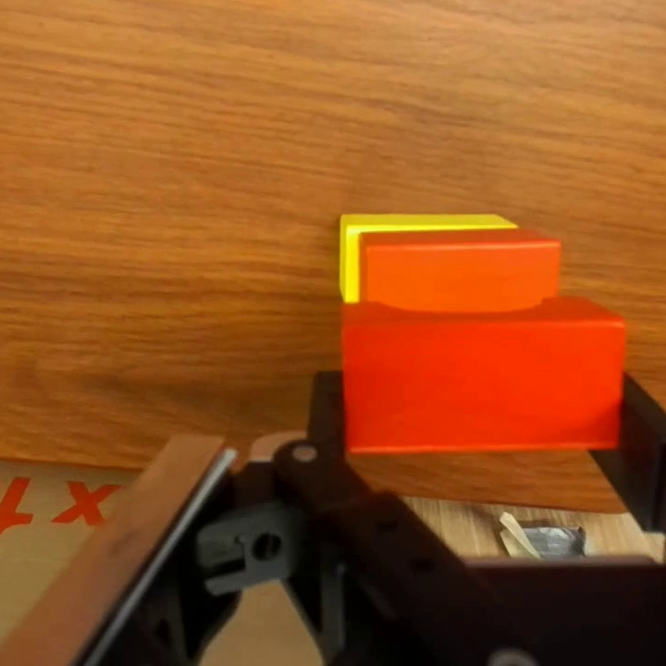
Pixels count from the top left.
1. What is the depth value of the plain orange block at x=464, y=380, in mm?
149 mm
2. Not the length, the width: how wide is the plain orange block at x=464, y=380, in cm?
3 cm
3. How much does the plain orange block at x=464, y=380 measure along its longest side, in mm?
61 mm
